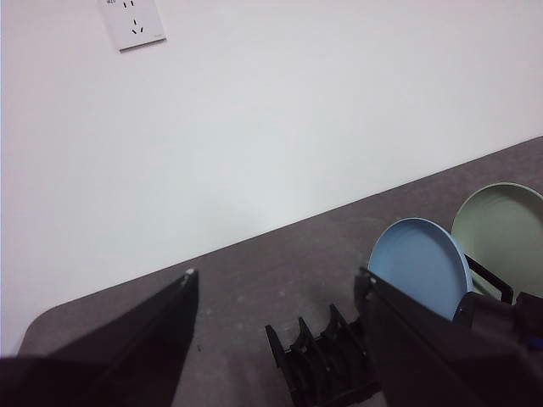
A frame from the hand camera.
The camera depth at pixel [117, 73] is 71.1 centimetres.
Pixel [267, 269] appears at a camera distance of 81.1 centimetres.
The estimated depth of pixel [116, 19] from the camera is 67.7 centimetres.
In camera coordinates, pixel [169, 158] has a depth of 79.8 centimetres.
The distance from the camera to pixel [417, 87] comes out to 88.3 centimetres.
distance from pixel [267, 269] to pixel [117, 73] is roughly 47.7 centimetres
